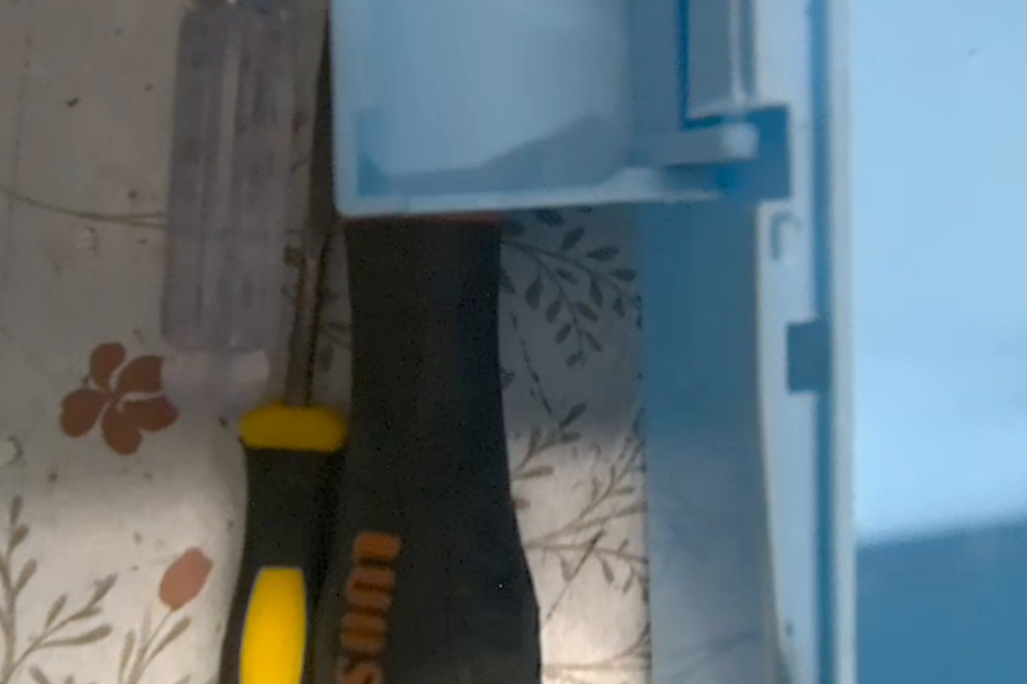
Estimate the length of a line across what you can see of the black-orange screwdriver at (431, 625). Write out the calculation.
Actual size ≈ 3.1 cm
Endpoints: (327, 628), (539, 622)
Size in the image = √((539 - 327)² + (628 - 622)²) = 212 px
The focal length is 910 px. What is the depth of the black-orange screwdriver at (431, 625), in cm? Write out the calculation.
Distance = focal length · actual size / size in the image = 910 · 3.1 / 212 = 13.3 cm
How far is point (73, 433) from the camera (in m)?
0.144
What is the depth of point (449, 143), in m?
0.112
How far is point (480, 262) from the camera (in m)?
0.139
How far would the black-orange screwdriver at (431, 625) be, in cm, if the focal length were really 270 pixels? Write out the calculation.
Distance = focal length · actual size / size in the image = 270 · 3.1 / 212 = 3.9 cm
